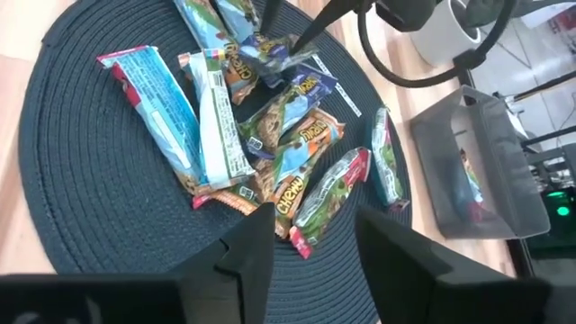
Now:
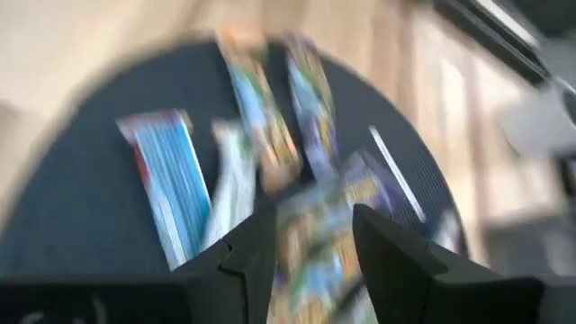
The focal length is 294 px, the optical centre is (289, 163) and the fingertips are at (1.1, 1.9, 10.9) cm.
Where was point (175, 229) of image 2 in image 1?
[175, 142]
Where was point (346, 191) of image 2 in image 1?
[295, 90]
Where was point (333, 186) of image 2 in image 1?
[286, 90]
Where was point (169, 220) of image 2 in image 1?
[168, 136]
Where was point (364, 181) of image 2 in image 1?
[307, 79]
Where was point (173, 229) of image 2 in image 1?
[174, 142]
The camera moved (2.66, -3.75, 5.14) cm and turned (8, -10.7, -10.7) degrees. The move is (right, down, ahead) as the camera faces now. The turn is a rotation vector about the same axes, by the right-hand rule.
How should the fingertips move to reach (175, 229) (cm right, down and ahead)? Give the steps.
Match in image 1: (175, 142)
Lens distortion: small
Corrected for the turn = (175, 142) rotated by (-8, 10.7, 10.7) degrees = (236, 168)
Parallax in x = 236 - 175 = 61 px
Pixels from centre = 236 - 289 = -53 px
Depth = (focal length × move right - pixels from centre × move ahead) / parallax = (294 × 2.66 - (-53) × 5.14) / 61 = (782.04 - (-272.42)) / 61 = 1054.46 / 61 = 17.3 cm
Right of the camera = (x - centre x) × depth / focal length = (175 - 289) × 17.3 / 294 = -6.7 cm
Down from the camera = (y - centre y) × depth / focal length = (229 - 163) × 17.3 / 294 = 3.9 cm
Offset = (right, down, depth) - fingertips = (-6.7, 3.9, 17.3) - (1.1, 1.9, 10.9) = (-7.8, 2.0, 6.4) cm
Would closing now pinch that exact spot? no
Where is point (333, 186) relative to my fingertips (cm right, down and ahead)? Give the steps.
Match in image 1: (286, 90)
Lens distortion: small
Corrected for the turn = (286, 90) rotated by (-8, 10.7, 10.7) degrees = (350, 137)
Parallax in y = 137 - 186 = -49 px
Pixels from centre = 137 - 163 = -26 px
Depth = (focal length × move down - pixels from centre × move ahead) / parallax = (294 × (-3.75) - (-26) × 5.14) / (-49) = (-1102.5 - (-133.64)) / (-49) = -968.86 / (-49) = 19.8 cm
Right of the camera = (x - centre x) × depth / focal length = (333 - 289) × 19.8 / 294 = 3.0 cm
Down from the camera = (y - centre y) × depth / focal length = (186 - 163) × 19.8 / 294 = 1.5 cm
Offset = (right, down, depth) - fingertips = (3.0, 1.5, 19.8) - (1.1, 1.9, 10.9) = (1.9, -0.4, 8.9) cm
Would closing now pinch that exact spot? no
